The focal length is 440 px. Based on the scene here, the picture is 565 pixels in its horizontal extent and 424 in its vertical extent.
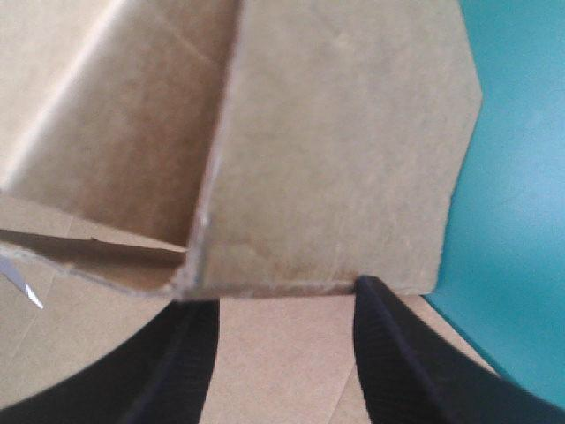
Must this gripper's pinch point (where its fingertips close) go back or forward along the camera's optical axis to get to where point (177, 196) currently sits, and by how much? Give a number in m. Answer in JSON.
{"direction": "back", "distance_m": 0.037}

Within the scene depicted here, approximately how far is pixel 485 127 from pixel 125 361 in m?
0.194

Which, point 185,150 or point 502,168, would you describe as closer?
point 185,150

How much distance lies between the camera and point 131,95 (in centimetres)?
7.1

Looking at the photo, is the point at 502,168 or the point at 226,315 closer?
the point at 502,168

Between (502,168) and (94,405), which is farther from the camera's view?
(502,168)

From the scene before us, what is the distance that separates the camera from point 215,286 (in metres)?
0.080

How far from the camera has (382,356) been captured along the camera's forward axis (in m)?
0.094

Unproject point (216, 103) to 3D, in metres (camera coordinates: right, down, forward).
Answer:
(-0.013, -0.017, 0.085)

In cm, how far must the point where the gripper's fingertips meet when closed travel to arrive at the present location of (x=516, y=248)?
13.2

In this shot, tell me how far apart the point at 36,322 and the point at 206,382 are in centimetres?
34.9

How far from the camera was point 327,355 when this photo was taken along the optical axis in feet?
0.798

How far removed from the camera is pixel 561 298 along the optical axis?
0.191m

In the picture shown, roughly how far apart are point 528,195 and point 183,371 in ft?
0.583

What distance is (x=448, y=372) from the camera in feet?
0.246

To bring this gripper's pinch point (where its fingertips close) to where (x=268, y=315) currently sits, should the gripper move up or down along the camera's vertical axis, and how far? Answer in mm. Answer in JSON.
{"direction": "down", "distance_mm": 43}

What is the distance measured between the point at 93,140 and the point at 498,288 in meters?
0.194

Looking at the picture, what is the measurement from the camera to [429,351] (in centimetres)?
8.2

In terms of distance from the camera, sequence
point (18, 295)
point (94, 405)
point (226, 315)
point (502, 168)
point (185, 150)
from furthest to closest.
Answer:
point (18, 295)
point (226, 315)
point (502, 168)
point (185, 150)
point (94, 405)

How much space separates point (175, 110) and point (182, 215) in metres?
0.021

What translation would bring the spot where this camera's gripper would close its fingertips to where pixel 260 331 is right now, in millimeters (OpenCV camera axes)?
(-14, 53, 144)

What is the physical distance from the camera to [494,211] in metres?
0.207

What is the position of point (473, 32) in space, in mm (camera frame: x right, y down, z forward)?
(96, -79, 219)

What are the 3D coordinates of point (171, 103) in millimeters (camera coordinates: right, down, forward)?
(-19, -15, 77)

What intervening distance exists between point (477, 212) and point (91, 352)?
305mm

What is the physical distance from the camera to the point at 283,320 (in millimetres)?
259

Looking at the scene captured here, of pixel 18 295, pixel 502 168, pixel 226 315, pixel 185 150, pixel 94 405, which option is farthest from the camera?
pixel 18 295
